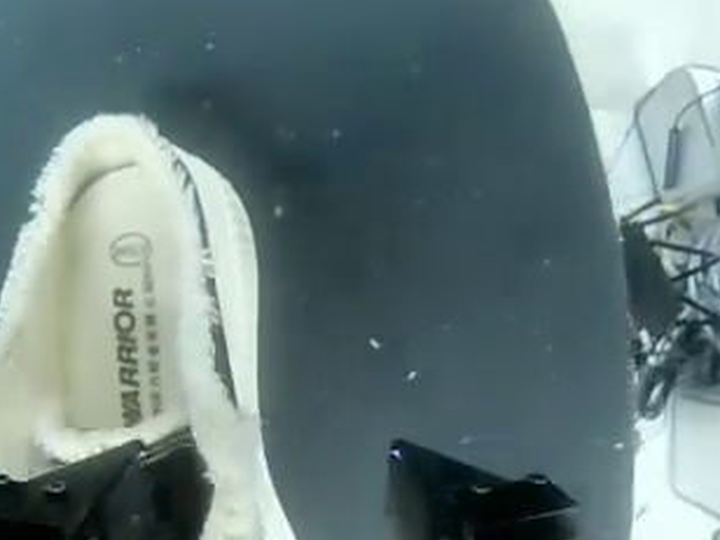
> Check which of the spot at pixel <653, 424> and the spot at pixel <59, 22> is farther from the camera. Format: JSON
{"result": "spot at pixel <653, 424>"}
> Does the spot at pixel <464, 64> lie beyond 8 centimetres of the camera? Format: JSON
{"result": true}
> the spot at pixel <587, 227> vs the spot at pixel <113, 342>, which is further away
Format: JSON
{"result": "spot at pixel <587, 227>"}
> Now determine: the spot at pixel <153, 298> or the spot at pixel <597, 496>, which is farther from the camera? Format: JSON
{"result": "spot at pixel <597, 496>"}
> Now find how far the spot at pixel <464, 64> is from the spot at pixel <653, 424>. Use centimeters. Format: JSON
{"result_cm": 90.4}
